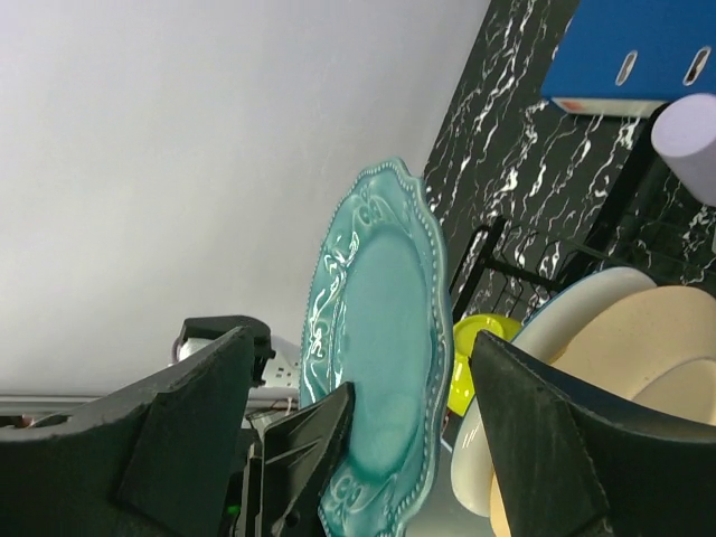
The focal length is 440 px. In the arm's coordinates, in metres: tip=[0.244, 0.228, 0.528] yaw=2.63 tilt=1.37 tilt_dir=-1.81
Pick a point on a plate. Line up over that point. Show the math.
Plate: at (378, 318)
Spot straight below the gripper: (427, 341)
Error right in the picture ≈ -0.075 m
Error up in the picture ≈ 0.031 m
Picture right, in the arm's axes = (cos(yaw), sin(yaw)) = (cos(2.63), sin(2.63)) = (-0.872, 0.490)
Picture up, in the arm's axes = (-sin(yaw), cos(yaw)) = (-0.490, -0.872)
Move = error right * picture right + error up * picture up = -0.075 * (-0.872, 0.490) + 0.031 * (-0.490, -0.872) = (0.050, -0.064) m
Goal = tip + move = (0.244, 0.228) + (0.050, -0.064) = (0.294, 0.164) m
Distance to move = sqrt(0.050^2 + (-0.064)^2) = 0.081 m
Already lined up (within 0.02 m)? 0.081 >= 0.02, so no
